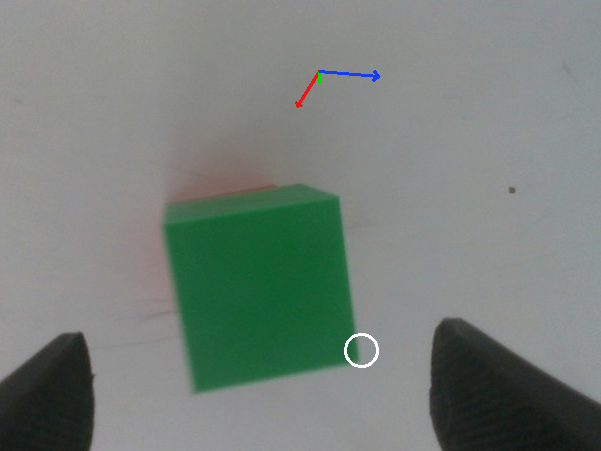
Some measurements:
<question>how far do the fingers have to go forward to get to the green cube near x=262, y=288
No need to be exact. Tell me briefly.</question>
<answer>The axial distance from the jaws to the green cube near x=262, y=288 is 4 cm.</answer>
